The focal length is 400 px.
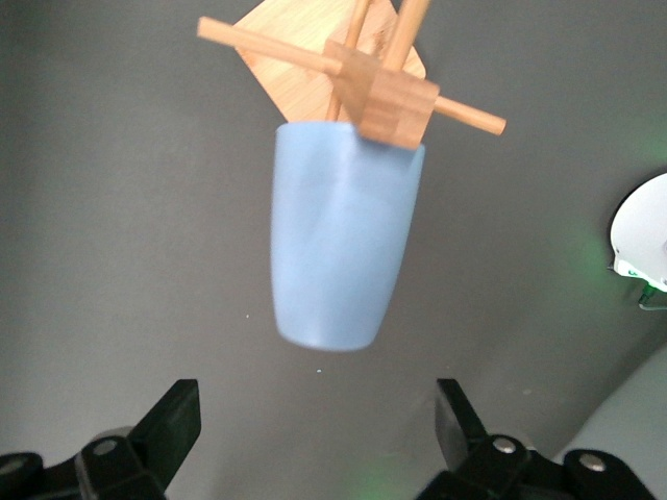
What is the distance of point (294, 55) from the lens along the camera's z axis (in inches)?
9.35

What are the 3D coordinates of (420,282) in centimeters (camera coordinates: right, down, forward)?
(12.5, 4.7, 60.4)

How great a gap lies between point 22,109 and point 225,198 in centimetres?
24.1

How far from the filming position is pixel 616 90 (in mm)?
486

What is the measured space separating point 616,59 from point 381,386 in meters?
0.58

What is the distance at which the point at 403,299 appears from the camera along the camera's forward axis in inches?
24.28

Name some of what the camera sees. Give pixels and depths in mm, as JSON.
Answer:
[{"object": "cup", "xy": [340, 245], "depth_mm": 187}]

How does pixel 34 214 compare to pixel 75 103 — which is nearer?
pixel 75 103

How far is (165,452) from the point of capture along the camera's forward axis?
0.12 meters

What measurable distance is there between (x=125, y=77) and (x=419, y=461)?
834mm

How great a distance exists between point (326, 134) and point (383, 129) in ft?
0.11

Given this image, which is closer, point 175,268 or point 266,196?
point 266,196

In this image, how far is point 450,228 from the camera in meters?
0.56

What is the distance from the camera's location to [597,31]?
45.3cm

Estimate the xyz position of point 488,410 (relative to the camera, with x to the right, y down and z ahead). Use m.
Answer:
(0.285, 0.301, 0.755)

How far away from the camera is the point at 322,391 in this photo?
0.70 m

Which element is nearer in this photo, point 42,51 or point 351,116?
point 351,116

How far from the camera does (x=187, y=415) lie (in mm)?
140
